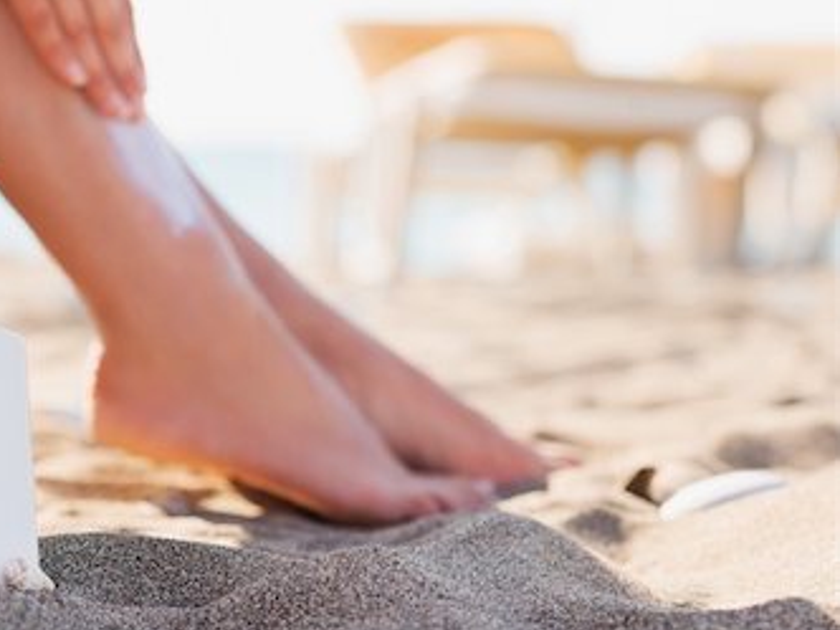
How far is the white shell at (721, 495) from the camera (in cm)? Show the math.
Endpoints: (658, 512), (782, 476)
True span ≈ 8.0 cm
Apparent span = √((782 - 658)² + (512 - 476)²) = 129 px
Focal length ≈ 1500 px
Distance = focal length · true span / apparent span = 1500 · 8.0 / 129 = 93.0 cm
